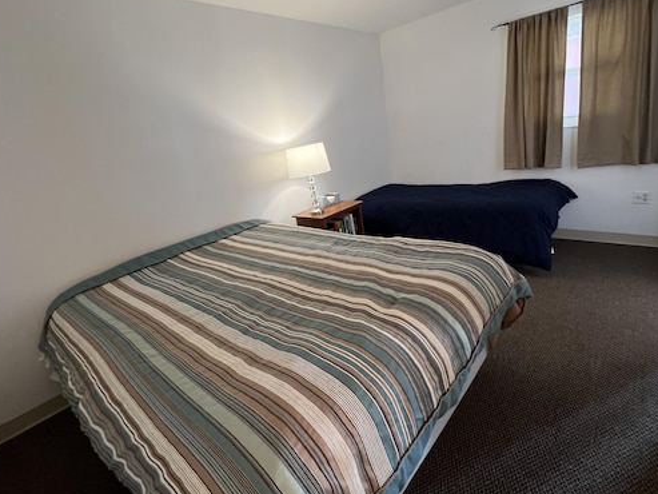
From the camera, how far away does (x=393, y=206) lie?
3187 mm

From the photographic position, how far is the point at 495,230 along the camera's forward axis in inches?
104

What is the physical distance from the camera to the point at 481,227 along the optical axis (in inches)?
107

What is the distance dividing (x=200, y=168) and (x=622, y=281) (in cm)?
312

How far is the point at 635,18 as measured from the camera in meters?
2.42

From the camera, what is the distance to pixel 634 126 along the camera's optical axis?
2605 millimetres

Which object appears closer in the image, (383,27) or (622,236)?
(622,236)

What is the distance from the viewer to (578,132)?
9.47 feet

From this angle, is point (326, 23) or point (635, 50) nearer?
point (635, 50)

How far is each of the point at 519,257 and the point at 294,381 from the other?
7.43ft

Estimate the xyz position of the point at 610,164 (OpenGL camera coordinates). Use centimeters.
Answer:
(239, 70, -283)

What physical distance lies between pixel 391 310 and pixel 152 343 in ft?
2.82

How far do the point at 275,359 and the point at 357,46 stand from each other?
3.62 m

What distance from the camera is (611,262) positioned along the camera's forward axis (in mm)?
2713

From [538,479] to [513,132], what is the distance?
294 centimetres

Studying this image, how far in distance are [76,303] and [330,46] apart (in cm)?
301

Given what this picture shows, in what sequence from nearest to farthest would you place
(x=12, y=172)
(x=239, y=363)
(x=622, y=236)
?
(x=239, y=363)
(x=12, y=172)
(x=622, y=236)

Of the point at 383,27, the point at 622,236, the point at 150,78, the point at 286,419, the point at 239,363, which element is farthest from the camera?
the point at 383,27

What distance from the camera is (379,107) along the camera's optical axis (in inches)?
159

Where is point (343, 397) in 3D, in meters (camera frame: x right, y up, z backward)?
(0.04, -0.37, -0.90)

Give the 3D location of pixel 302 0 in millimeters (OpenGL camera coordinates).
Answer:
(-203, 1913, -2592)

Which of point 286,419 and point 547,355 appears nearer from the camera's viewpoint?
point 286,419

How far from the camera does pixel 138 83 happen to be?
2158 millimetres
